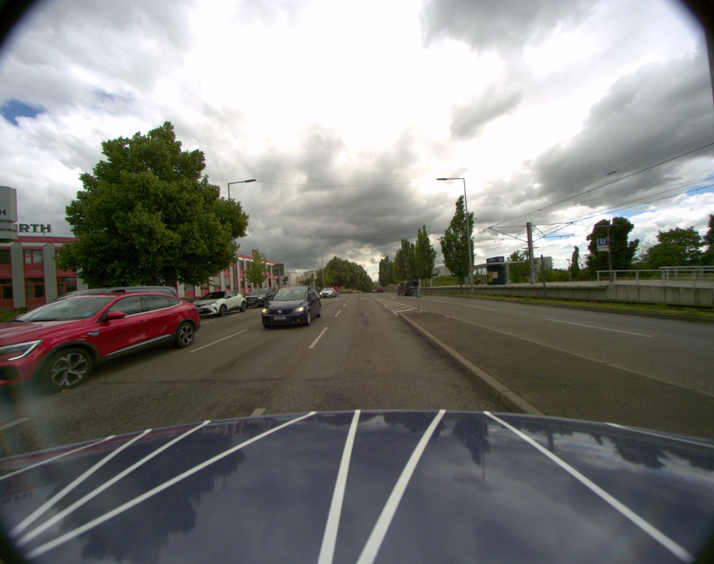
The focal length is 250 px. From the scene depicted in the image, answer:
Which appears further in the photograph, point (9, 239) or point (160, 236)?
point (9, 239)

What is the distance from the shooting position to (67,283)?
2579 centimetres

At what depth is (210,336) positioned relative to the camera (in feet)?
29.2

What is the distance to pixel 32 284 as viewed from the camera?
80.8ft

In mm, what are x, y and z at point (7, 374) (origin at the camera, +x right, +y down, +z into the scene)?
(-4896, 1242, 3492)

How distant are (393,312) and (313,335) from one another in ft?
21.7

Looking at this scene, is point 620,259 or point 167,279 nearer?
point 167,279

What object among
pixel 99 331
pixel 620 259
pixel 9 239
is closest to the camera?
pixel 99 331

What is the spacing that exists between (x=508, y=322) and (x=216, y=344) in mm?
10139

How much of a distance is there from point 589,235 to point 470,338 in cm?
5125

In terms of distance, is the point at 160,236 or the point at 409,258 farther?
the point at 409,258

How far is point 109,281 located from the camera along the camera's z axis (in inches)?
516

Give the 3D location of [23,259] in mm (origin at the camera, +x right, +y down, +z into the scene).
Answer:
(-32511, -2429, 24358)

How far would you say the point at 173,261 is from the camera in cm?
1426

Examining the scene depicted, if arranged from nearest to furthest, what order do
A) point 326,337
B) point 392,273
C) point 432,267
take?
point 326,337
point 432,267
point 392,273

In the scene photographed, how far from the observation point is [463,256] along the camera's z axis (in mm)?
25265

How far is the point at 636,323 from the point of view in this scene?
334 inches

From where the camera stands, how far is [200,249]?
14330 millimetres

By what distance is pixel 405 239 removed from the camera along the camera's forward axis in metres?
47.8

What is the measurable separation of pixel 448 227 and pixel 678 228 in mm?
66475

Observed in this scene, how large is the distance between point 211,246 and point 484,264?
29.1 m

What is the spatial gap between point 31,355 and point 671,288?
934 inches

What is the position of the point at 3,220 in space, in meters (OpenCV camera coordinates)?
(-21.56, -3.91, 15.24)
